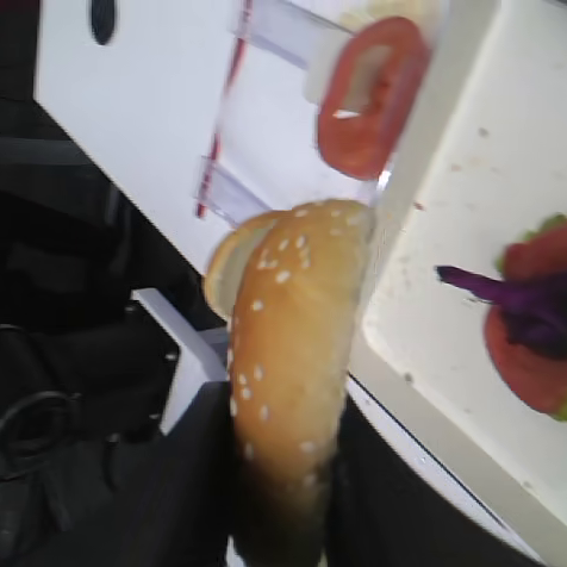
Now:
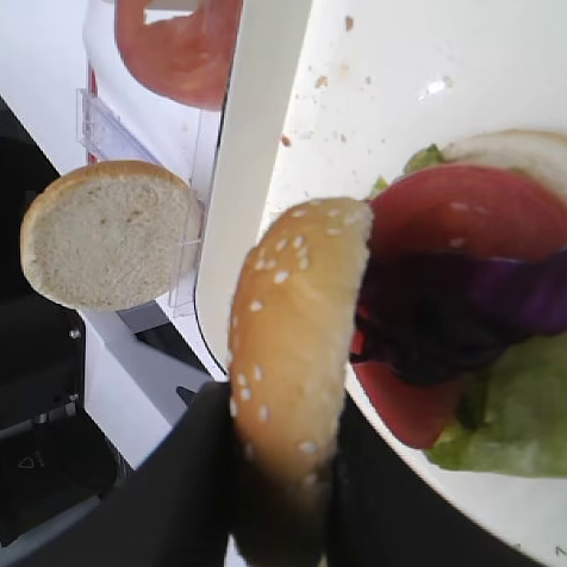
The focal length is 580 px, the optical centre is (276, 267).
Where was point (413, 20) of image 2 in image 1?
[537, 135]
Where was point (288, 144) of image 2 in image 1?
[422, 209]
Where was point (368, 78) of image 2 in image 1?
[494, 168]
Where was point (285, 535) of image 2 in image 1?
on the gripper
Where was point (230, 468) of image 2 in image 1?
on the gripper
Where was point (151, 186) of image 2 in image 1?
hidden
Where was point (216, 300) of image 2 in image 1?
hidden
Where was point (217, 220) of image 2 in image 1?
hidden
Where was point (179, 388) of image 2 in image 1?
hidden
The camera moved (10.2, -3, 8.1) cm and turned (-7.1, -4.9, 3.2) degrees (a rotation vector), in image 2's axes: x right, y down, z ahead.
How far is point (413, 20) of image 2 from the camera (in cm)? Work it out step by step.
In image 1: (537, 135)
Lens distortion: small
Corrected for the turn = (537, 135) rotated by (7.1, 4.9, -3.2) degrees = (601, 32)
Parallax in x = 601 − 413 = 188 px
Pixels from centre = 601 − 276 = 325 px
Depth = (focal length × move right − pixels from centre × move ahead) ÷ parallax = (580 × 10.2 − 325 × 8.1) ÷ 188 = (5916 − 2632.5) ÷ 188 = 3283.5 ÷ 188 = 17.5 cm
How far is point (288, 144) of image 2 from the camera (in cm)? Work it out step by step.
In image 1: (422, 209)
Lens distortion: small
Corrected for the turn = (422, 209) rotated by (7.1, 4.9, -3.2) degrees = (474, 123)
Parallax in x = 474 − 288 = 186 px
Pixels from centre = 474 − 276 = 198 px
Depth = (focal length × move right − pixels from centre × move ahead) ÷ parallax = (580 × 10.2 − 198 × 8.1) ÷ 186 = (5916 − 1603.8) ÷ 186 = 4312.2 ÷ 186 = 23.2 cm
